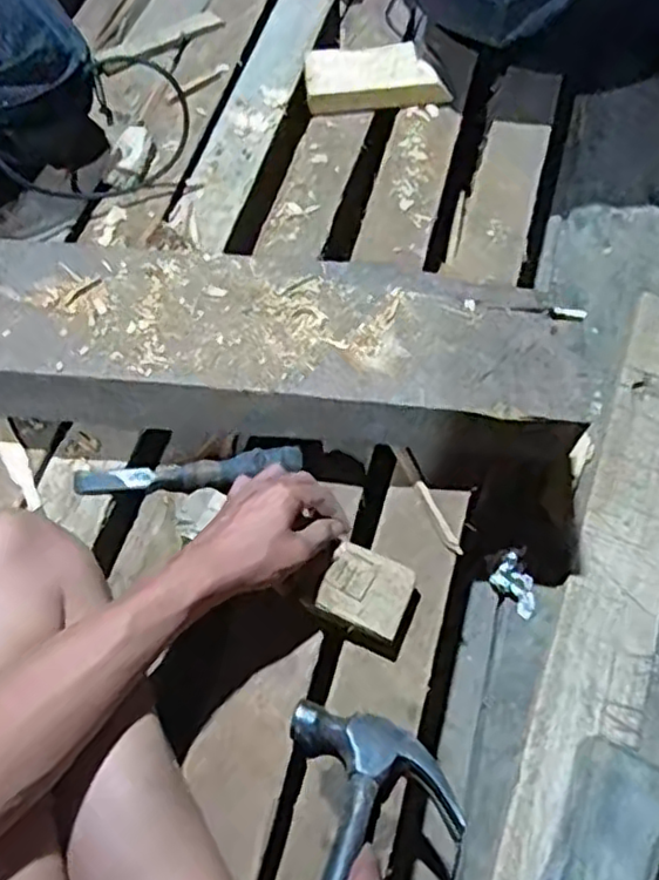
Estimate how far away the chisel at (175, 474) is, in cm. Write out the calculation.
Edges: (72, 489), (303, 461)
Physical span ≈ 19.7 cm
Span in pixels = sqrt((303 - 72)^2 + (489 - 461)^2) = 233 px
Focal length ≈ 740 px
Depth = focal length * physical span / span in pixels = 740 * 19.7 / 233 = 62.6 cm
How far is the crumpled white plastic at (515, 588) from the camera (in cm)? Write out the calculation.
Edges: (497, 556), (531, 618)
Physical span ≈ 6.4 cm
Span in pixels = sqrt((531 - 497)^2 + (618 - 556)^2) = 71 px
Depth = focal length * physical span / span in pixels = 740 * 6.4 / 71 = 66.7 cm
